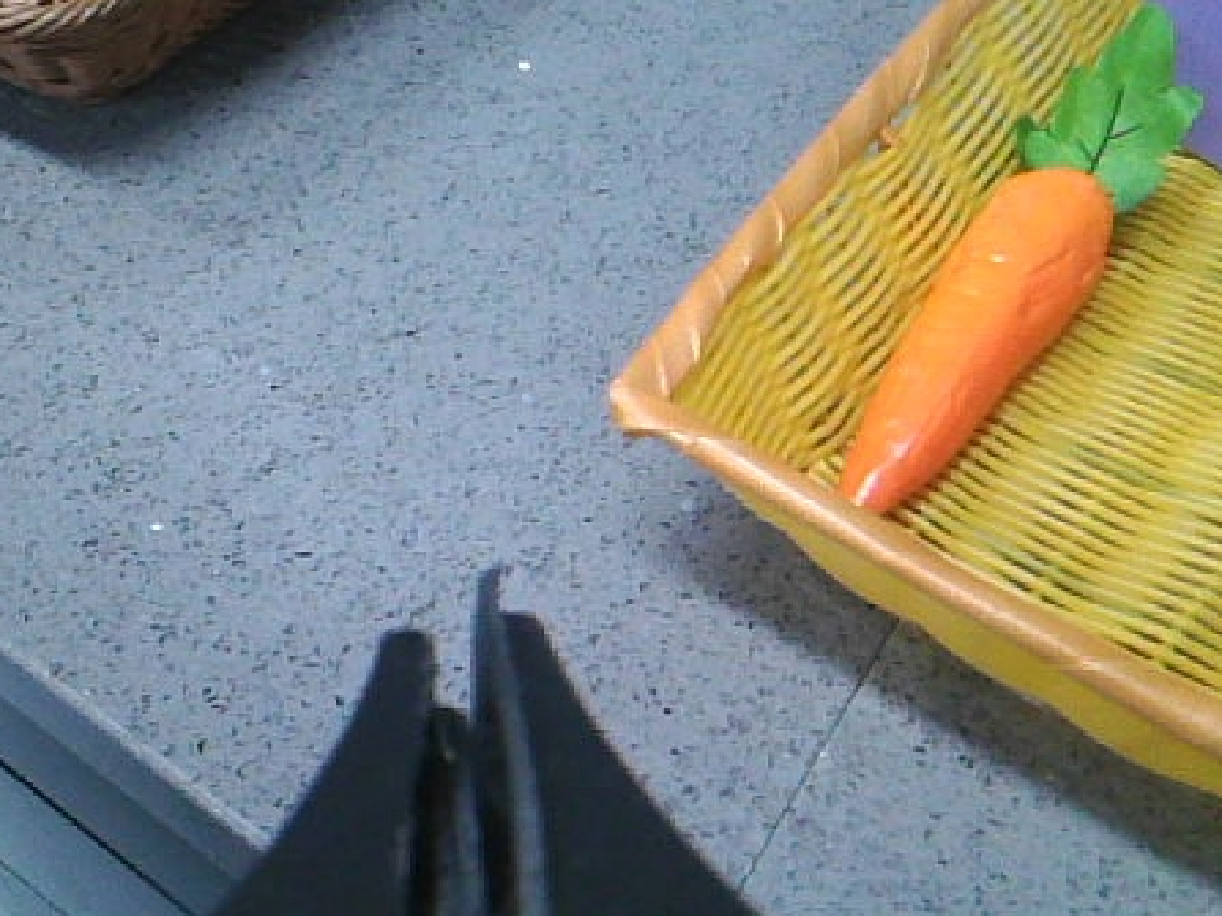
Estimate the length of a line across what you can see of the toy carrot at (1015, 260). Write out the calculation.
Physical size ≈ 3.7 cm
Edge pixels: (966, 230), (1082, 302)
Apparent size = √((1082 − 966)² + (302 − 230)²) = 137 px
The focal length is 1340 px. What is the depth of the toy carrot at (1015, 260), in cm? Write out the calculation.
Depth = focal length × physical size / apparent size = 1340 × 3.7 / 137 = 36.2 cm
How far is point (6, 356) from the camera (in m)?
0.416
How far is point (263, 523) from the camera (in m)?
0.371
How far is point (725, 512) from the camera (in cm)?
37.0
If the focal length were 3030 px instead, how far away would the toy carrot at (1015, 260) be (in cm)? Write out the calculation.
Depth = focal length × physical size / apparent size = 3030 × 3.7 / 137 = 81.8 cm
